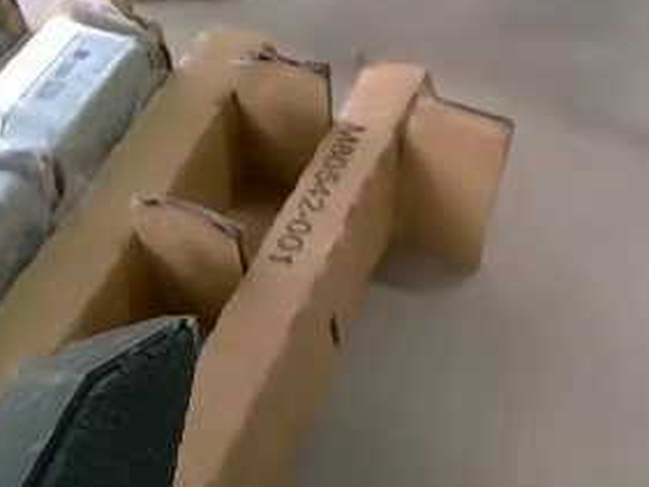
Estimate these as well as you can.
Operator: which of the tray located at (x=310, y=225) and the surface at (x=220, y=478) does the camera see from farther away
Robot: That would be the tray located at (x=310, y=225).
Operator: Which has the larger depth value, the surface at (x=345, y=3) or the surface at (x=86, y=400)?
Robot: That would be the surface at (x=345, y=3).
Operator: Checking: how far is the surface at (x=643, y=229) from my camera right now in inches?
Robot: The depth is 9.3in.
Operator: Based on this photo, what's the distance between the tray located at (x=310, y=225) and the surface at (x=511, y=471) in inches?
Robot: Around 2.8in, point to point.
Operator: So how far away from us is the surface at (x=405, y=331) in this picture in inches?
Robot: The depth is 8.7in.
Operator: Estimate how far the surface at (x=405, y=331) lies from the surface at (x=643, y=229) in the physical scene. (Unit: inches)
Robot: Best guess: 2.8in.
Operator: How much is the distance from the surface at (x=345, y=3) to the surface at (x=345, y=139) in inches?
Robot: Best guess: 4.1in.
